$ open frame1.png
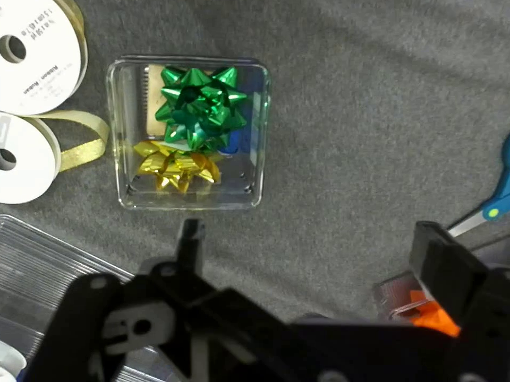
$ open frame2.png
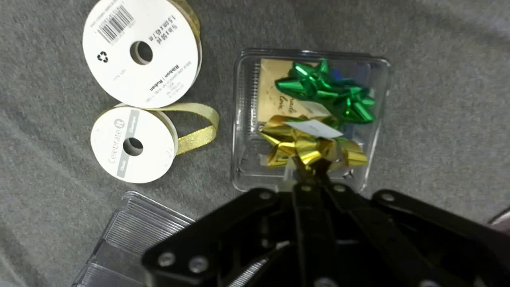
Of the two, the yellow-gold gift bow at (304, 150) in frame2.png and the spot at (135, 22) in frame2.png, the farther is the spot at (135, 22) in frame2.png.
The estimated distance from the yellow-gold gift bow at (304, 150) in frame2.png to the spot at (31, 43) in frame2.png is 0.278m.
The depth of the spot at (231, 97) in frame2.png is 0.293m.
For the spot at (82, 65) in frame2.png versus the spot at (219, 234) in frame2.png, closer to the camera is the spot at (219, 234) in frame2.png.
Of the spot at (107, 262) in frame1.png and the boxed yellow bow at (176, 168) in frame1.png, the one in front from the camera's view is the boxed yellow bow at (176, 168) in frame1.png.
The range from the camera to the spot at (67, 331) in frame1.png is 0.086m.
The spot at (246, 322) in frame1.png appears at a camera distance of 0.086m.
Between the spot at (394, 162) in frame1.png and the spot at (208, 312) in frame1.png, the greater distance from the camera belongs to the spot at (394, 162) in frame1.png.
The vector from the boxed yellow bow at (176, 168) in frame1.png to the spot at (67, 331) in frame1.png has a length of 0.194m.
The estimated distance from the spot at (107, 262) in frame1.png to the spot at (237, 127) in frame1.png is 0.219m.
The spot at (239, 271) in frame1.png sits 0.429m from the camera.
